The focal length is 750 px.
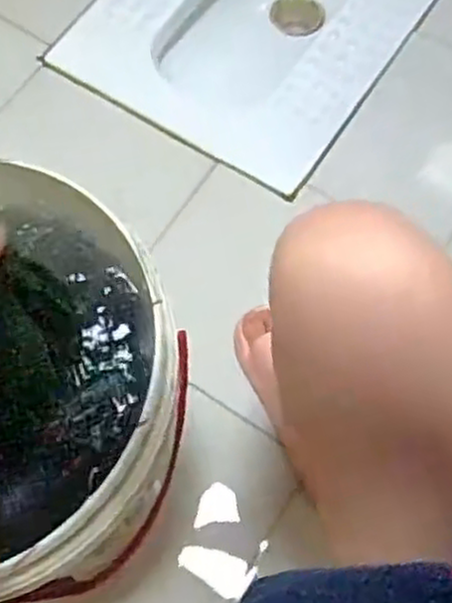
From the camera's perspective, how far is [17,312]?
55.1 centimetres

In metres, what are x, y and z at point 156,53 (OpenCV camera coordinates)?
(-0.101, -0.360, 1.068)

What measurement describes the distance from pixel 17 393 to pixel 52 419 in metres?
0.031

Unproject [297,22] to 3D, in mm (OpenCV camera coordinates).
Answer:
(118, -459, 1222)

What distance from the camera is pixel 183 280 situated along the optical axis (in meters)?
0.955

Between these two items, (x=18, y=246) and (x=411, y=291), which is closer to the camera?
(x=411, y=291)

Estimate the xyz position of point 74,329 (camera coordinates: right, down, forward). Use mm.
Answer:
(-114, 21, 556)

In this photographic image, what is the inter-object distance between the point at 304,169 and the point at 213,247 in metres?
0.155

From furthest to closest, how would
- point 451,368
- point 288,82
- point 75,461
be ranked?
point 288,82 → point 75,461 → point 451,368

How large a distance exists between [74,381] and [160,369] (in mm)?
86

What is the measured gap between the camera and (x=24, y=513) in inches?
19.66

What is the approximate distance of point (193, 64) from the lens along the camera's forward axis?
3.605ft

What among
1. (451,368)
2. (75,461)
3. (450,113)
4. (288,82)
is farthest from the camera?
(288,82)

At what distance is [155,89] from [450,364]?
764 millimetres

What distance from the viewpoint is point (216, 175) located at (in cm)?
94.3

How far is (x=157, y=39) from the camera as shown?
1065 mm

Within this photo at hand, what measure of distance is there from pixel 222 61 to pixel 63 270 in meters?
0.651

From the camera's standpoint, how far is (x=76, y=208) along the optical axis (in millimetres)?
579

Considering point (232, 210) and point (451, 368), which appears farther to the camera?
point (232, 210)

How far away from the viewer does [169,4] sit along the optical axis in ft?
3.521

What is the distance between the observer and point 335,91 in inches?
39.89

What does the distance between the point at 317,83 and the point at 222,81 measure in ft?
0.477
